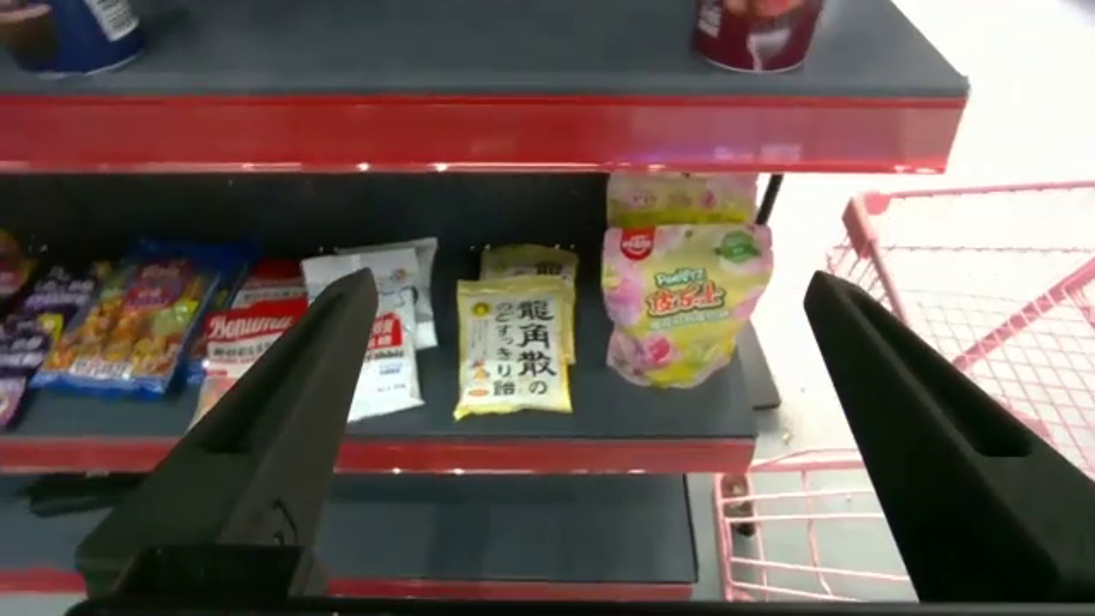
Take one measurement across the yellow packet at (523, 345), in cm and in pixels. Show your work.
Real size ≈ 12.2 cm
Edges: (460, 348), (561, 344)
Size in the image = √((561 - 460)² + (348 - 344)²) = 101 px
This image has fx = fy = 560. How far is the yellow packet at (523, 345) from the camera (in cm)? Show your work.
Depth = focal length × real size / size in the image = 560 × 12.2 / 101 = 67.6 cm
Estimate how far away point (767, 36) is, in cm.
29.0
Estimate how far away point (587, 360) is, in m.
0.701
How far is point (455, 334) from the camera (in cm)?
71.4
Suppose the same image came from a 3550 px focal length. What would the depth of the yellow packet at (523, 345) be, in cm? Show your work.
Depth = focal length × real size / size in the image = 3550 × 12.2 / 101 = 428.8 cm
